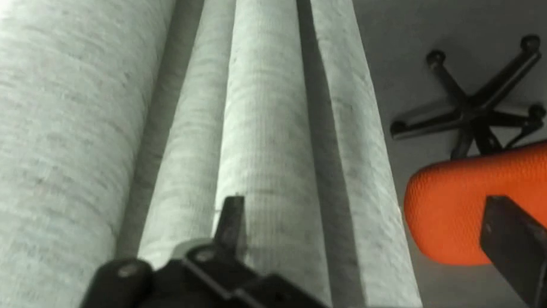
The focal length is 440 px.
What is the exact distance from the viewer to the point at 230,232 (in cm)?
13.1

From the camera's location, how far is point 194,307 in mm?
112

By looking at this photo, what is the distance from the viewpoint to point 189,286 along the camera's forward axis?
4.37 inches

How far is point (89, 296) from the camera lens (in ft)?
0.326

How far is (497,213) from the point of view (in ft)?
0.489

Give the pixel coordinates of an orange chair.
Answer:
(460, 219)

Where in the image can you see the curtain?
[272, 117]

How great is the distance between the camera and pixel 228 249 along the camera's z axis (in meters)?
0.124
